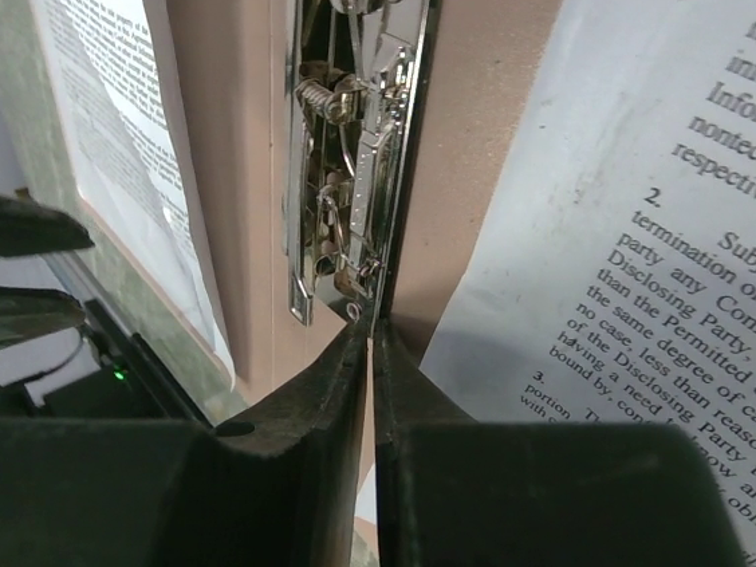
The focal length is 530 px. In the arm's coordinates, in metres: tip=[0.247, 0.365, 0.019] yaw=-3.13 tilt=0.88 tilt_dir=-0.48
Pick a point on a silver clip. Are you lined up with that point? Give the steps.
Silver clip: at (361, 8)
Going straight down, the gripper lands at: (378, 327)
Gap right in the image ≈ 0.001 m
Gap up in the image ≈ 0.082 m
Image right, in the arm's axes = (cos(yaw), sin(yaw)) = (cos(-3.13), sin(-3.13)) = (-1.000, -0.012)
Image up, in the arm's axes = (-sin(yaw), cos(yaw)) = (0.012, -1.000)
Move = gap right × image right + gap up × image up = 0.001 × (-1.000, -0.012) + 0.082 × (0.012, -1.000) = (0.000, -0.082) m
Goal = tip + move = (0.247, 0.365) + (0.000, -0.082) = (0.247, 0.283) m
Distance to move = √(0.000² + (-0.082)²) = 0.082 m
Lined up (within 0.02 m)? 0.082 ≥ 0.02, so no
